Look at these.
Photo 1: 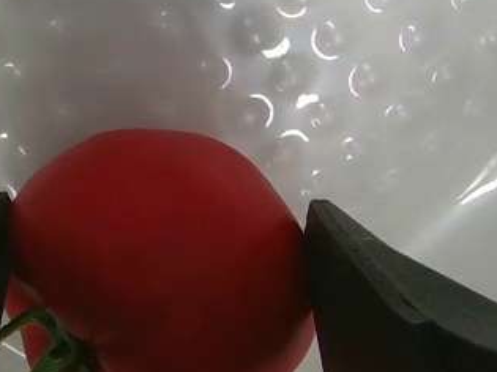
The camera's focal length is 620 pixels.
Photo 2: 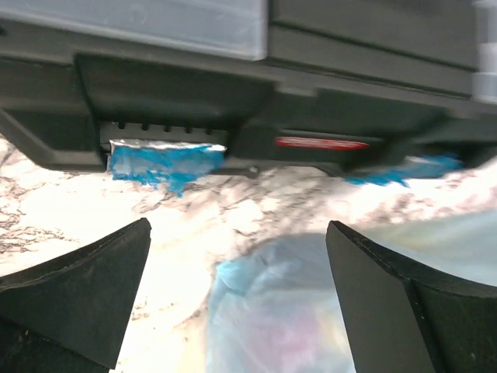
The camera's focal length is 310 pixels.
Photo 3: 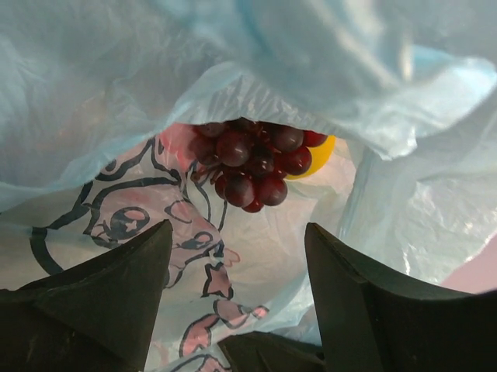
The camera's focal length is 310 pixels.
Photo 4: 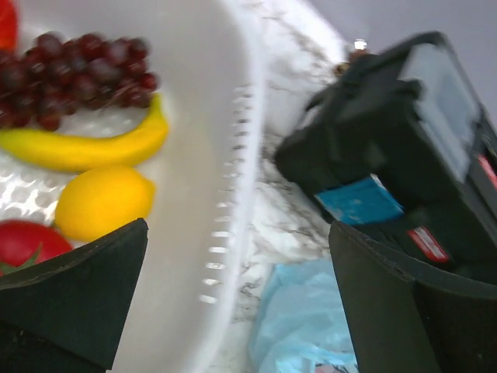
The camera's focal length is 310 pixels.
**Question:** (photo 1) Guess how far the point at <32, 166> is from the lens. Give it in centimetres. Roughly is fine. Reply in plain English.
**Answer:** 18 centimetres.

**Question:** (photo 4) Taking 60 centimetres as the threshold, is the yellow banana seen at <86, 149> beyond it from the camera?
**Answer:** no

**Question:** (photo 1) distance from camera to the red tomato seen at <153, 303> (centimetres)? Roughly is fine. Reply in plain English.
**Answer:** 12 centimetres or so.

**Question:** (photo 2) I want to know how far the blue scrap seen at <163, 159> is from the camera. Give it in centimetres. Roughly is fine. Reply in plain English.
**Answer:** I'd say 19 centimetres.

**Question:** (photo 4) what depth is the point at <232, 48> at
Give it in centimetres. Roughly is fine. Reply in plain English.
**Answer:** 27 centimetres or so.

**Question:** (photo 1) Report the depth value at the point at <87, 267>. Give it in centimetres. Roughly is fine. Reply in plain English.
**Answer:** Its depth is about 12 centimetres.

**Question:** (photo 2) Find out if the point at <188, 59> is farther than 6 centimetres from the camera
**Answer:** yes

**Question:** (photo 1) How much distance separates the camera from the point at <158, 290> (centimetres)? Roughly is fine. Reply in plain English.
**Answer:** It's roughly 12 centimetres from the lens.

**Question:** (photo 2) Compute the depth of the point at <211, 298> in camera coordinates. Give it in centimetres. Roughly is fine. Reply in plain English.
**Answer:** I'd estimate 33 centimetres.

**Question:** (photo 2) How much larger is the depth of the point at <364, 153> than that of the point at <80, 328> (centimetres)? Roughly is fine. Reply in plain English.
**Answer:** The gap is 15 centimetres.

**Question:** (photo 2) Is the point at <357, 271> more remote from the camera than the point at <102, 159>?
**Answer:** no

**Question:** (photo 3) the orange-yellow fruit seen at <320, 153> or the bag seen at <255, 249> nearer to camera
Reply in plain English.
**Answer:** Closer: the orange-yellow fruit

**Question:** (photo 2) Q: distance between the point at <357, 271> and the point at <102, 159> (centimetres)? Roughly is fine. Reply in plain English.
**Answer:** The distance is about 16 centimetres.

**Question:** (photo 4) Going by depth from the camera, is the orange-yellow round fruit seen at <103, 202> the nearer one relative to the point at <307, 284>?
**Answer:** yes

